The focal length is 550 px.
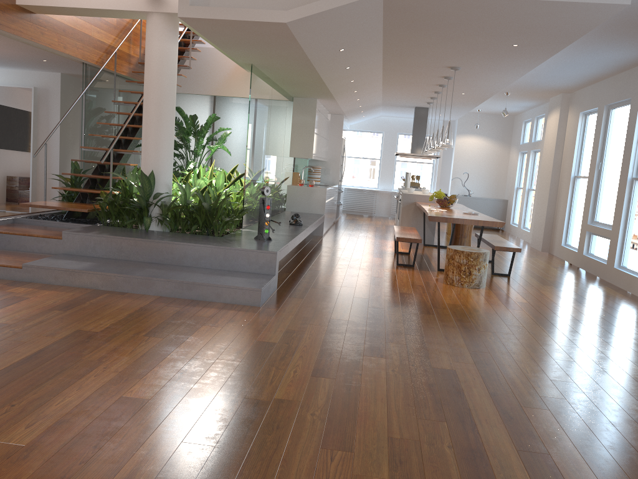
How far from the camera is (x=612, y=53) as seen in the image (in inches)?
248

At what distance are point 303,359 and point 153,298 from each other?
5.64ft

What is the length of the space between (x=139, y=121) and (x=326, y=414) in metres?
6.03

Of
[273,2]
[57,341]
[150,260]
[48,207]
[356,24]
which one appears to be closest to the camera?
[57,341]

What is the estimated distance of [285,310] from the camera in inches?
177

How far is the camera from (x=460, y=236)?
9.11 metres

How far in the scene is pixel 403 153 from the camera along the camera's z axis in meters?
11.2

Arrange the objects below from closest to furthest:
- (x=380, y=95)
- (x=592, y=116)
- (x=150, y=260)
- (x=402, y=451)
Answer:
(x=402, y=451) → (x=150, y=260) → (x=592, y=116) → (x=380, y=95)

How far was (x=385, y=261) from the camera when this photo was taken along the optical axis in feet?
23.9

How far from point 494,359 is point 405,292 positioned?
1.87 m

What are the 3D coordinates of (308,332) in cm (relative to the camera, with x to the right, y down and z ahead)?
(-7, 66, 396)

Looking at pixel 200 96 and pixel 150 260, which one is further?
pixel 200 96

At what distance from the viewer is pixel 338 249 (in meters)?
7.99

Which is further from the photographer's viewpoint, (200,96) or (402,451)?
(200,96)

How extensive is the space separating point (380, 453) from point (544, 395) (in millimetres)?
1276

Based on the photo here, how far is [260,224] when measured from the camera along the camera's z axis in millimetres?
5750

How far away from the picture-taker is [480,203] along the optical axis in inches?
514

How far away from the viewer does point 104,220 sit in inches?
255

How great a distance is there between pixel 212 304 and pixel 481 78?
507 cm

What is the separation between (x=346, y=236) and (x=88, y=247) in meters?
5.07

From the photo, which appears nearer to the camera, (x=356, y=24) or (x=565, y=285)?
(x=356, y=24)

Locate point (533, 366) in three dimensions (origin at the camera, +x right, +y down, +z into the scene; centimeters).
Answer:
(140, 83, 361)

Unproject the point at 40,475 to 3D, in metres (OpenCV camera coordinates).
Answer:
(-1.01, 0.85, 2.00)
